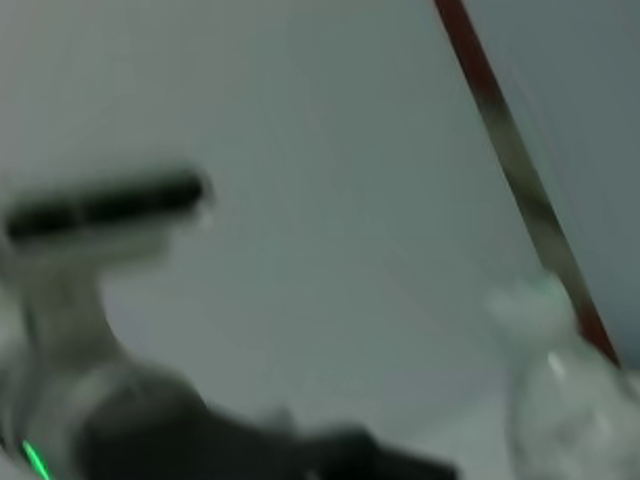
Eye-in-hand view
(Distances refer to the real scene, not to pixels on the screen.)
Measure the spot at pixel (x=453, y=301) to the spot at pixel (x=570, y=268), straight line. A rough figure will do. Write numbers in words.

one hundred seven millimetres

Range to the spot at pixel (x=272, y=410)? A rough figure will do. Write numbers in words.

nine hundred forty-six millimetres

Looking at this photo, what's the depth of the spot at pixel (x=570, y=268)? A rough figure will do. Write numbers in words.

one thousand twenty-nine millimetres

